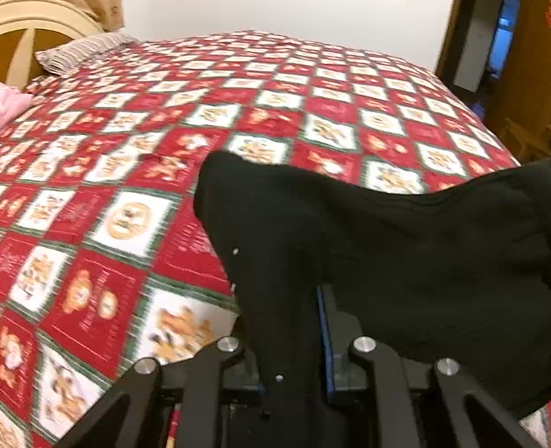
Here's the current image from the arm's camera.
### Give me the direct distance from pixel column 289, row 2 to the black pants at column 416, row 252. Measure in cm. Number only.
210.1

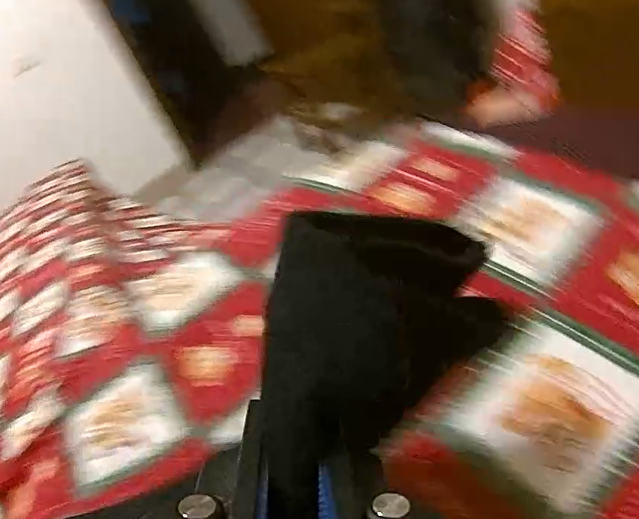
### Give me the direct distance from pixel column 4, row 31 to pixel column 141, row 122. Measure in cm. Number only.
90.5

